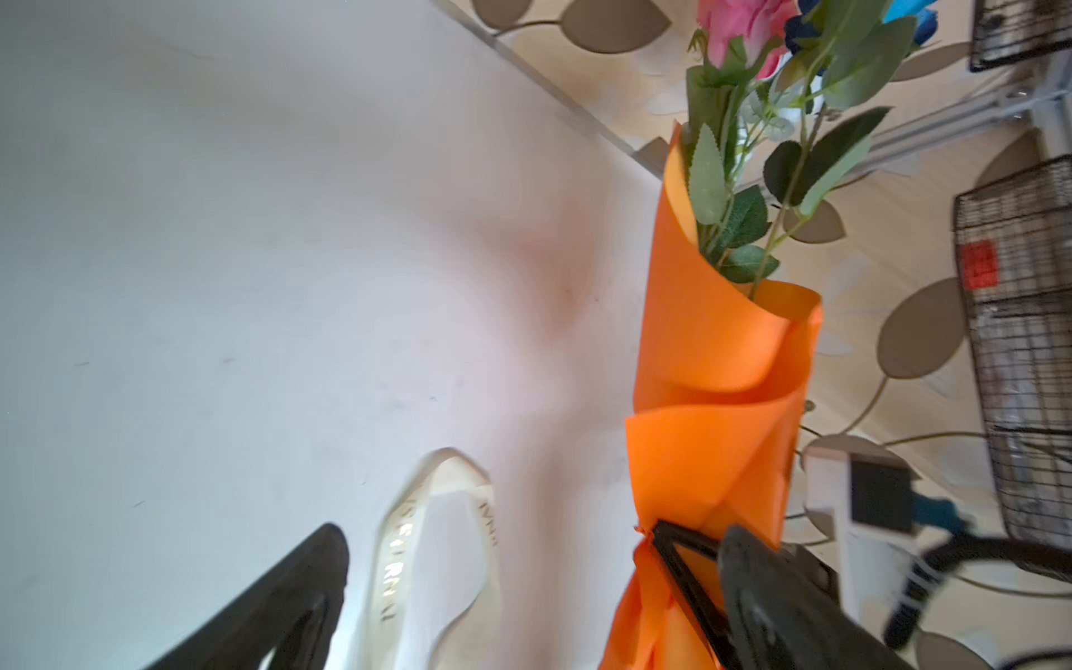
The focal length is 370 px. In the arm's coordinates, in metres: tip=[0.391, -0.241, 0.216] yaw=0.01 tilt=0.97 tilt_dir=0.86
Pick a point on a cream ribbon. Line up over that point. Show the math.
Cream ribbon: pixel (448, 473)
Spot straight below the gripper: (308, 474)
Gap right in the image: about 0.099 m
Gap up in the image: about -0.008 m
Image right, in the arm's axes = (cos(yaw), sin(yaw)) = (cos(0.01), sin(0.01)) = (1.000, 0.010)
Image up, in the arm's axes = (-sin(yaw), cos(yaw)) = (-0.010, 1.000)
Move = gap right * image right + gap up * image up = 0.099 * (1.000, 0.010) + (-0.008) * (-0.010, 1.000) = (0.099, -0.007) m
Goal = tip + move = (0.391, -0.241) + (0.099, -0.007) = (0.490, -0.248) m
Length of the move = sqrt(0.099^2 + (-0.007)^2) = 0.099 m
Lined up to begin with (within 0.02 m)? 0.099 >= 0.02, so no
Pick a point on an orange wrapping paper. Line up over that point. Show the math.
Orange wrapping paper: pixel (727, 350)
Spot straight below the gripper: (308, 474)
Gap right in the image: about 0.124 m
Gap up in the image: about 0.061 m
Image right, in the arm's axes = (cos(yaw), sin(yaw)) = (cos(0.01), sin(0.01)) = (1.000, 0.010)
Image up, in the arm's axes = (-sin(yaw), cos(yaw)) = (-0.010, 1.000)
Move = gap right * image right + gap up * image up = 0.124 * (1.000, 0.010) + 0.061 * (-0.010, 1.000) = (0.123, 0.062) m
Goal = tip + move = (0.391, -0.241) + (0.123, 0.062) = (0.514, -0.179) m
Length of the move = sqrt(0.123^2 + 0.062^2) = 0.138 m
Lined up to begin with (within 0.02 m)? 0.138 >= 0.02, so no
